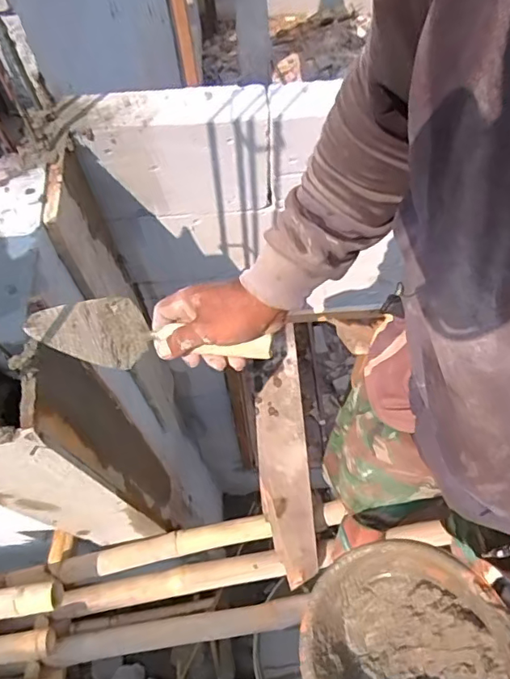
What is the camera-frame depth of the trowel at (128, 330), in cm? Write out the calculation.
Edges: (28, 336), (271, 336)
True span across the line of sight ≈ 28.1 cm
Apparent span = 271 - 28 = 243 px
Focal length ≈ 530 px
Depth = focal length * true span / apparent span = 530 * 28.1 / 243 = 61.3 cm
